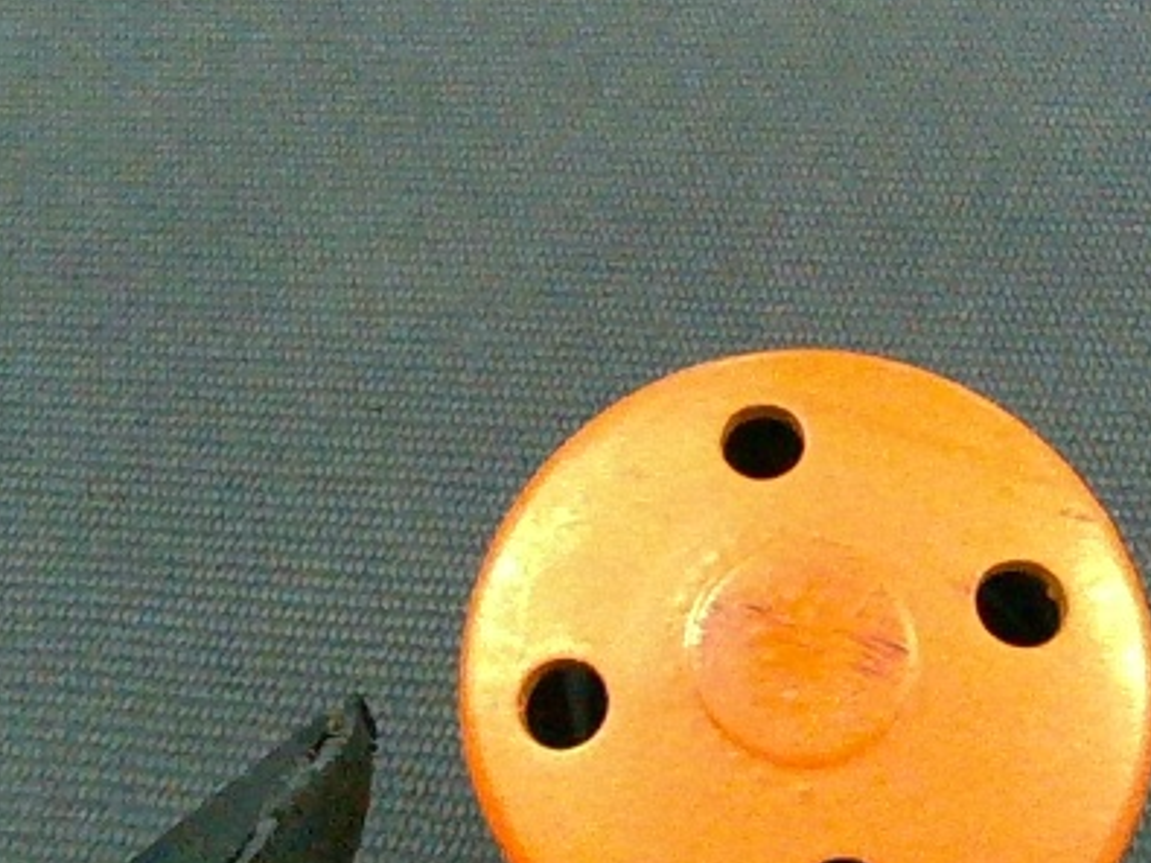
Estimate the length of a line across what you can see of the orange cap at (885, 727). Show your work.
True span ≈ 4.6 cm
Opposite edges: (494, 550), (1128, 838)
Span in pixels = √((1128 - 494)² + (838 - 550)²) = 696 px
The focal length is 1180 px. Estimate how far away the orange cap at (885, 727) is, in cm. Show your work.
Depth = focal length · true span / span in pixels = 1180 · 4.6 / 696 = 7.8 cm
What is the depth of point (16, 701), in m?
0.158
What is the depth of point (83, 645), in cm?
16.1
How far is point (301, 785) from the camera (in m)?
0.088
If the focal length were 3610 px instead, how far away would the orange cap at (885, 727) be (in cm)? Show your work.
Depth = focal length · true span / span in pixels = 3610 · 4.6 / 696 = 23.9 cm
